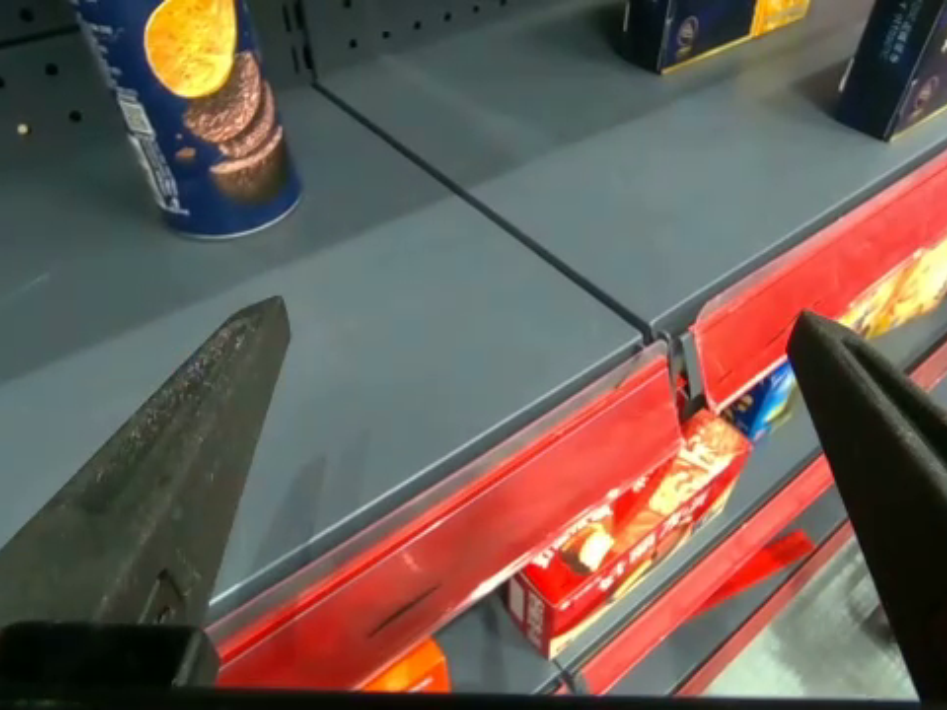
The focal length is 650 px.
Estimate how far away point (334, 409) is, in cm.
22.4
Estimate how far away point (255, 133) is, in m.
0.267
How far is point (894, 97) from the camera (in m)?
0.339
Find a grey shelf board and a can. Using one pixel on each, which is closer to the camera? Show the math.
Grey shelf board: at (665, 178), depth ≈ 32.2 cm
Can: at (174, 46), depth ≈ 23.1 cm
Comparison: 23.1 < 32.2
Answer: can
